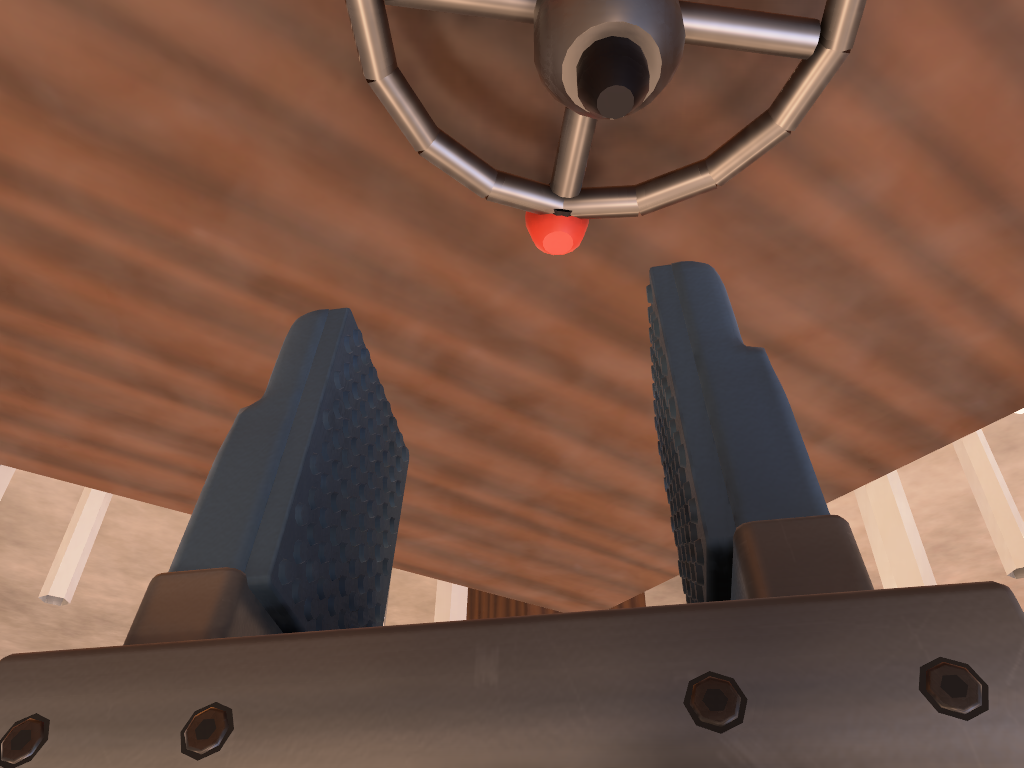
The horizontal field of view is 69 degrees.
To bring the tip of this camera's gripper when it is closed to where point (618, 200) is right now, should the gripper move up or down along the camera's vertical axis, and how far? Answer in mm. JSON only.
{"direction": "up", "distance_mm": 67}

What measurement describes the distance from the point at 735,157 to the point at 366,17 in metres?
0.13

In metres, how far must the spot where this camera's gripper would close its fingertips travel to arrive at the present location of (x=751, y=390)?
0.05

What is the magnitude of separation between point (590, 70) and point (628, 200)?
0.09 meters

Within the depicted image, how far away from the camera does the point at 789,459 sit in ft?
0.27

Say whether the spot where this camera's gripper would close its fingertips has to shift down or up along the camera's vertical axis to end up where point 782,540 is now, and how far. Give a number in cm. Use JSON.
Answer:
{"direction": "down", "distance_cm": 1.8}

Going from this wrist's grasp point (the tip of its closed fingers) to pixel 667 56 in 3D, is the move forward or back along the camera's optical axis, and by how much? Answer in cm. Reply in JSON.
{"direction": "forward", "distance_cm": 7.5}

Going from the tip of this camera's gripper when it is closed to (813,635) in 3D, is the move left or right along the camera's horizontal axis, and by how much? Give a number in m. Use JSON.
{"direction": "right", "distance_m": 0.024}

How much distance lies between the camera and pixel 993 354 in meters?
0.40

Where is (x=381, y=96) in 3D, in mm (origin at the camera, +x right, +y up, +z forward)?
(-44, 96, 248)

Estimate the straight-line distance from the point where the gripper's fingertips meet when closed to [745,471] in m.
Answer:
0.06

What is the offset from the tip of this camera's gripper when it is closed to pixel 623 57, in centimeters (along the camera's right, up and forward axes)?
(2.9, 8.4, 6.4)

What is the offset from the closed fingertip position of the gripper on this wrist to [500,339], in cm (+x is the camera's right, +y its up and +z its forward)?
(-0.7, 2.1, 26.2)

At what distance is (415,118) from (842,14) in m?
0.14

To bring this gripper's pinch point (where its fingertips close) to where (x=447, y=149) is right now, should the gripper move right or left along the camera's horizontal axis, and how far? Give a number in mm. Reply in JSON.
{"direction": "left", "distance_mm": 24}

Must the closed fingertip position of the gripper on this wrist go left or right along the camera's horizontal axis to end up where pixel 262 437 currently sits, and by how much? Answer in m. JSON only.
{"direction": "left", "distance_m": 0.034}

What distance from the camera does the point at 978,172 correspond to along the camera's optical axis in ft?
1.00

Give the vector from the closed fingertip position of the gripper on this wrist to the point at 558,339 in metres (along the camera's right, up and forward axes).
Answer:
(0.024, 0.021, 0.261)

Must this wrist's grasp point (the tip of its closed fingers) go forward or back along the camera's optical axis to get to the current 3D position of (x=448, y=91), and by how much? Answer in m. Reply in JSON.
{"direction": "forward", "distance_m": 0.150}

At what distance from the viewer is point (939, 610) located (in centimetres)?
6.1
